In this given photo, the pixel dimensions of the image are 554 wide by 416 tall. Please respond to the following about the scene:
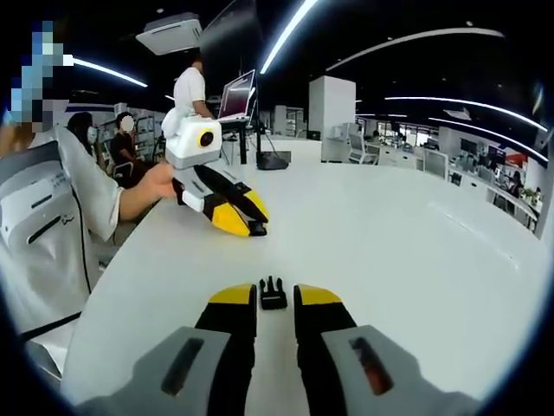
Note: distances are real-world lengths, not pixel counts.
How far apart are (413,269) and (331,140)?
4.945 meters

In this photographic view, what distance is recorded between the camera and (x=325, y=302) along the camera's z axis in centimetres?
9.2

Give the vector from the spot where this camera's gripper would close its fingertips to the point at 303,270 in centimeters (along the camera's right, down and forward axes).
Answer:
(1.3, 0.5, 3.8)

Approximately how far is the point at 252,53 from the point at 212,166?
179.07 inches

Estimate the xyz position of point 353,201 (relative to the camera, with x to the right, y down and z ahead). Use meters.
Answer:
(0.146, -0.011, 0.330)

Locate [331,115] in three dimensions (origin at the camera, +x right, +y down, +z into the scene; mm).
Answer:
(1507, -2544, 4474)

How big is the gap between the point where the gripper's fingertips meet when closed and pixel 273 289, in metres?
0.023

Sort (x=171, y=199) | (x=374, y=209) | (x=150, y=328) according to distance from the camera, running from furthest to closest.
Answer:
(x=171, y=199) → (x=374, y=209) → (x=150, y=328)

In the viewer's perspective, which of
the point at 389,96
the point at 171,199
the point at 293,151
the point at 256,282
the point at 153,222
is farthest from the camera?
the point at 389,96

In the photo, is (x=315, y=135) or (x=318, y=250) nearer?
(x=318, y=250)

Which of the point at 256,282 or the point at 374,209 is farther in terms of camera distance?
the point at 374,209

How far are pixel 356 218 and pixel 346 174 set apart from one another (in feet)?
1.027

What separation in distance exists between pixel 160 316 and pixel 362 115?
22.910 feet

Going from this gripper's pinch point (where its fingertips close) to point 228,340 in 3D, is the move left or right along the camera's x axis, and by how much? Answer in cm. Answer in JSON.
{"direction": "left", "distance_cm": 3.0}

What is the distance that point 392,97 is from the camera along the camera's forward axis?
13.310 feet

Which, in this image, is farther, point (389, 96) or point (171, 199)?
point (389, 96)

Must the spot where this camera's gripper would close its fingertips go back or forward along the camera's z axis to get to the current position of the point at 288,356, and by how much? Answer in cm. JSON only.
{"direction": "back", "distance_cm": 4.0}

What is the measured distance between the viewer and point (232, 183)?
0.829ft

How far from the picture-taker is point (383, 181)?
48.3 centimetres

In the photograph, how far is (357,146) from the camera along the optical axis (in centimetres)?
321.4

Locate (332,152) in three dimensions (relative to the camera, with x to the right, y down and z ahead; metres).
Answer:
(1.487, -1.491, 4.630)

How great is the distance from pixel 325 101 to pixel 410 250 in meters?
5.231

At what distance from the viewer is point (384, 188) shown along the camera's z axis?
1.370ft

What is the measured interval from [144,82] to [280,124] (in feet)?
15.443

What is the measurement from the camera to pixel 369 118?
5.288m

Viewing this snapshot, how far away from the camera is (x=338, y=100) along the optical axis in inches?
171.77

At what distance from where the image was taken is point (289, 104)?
18.050 feet
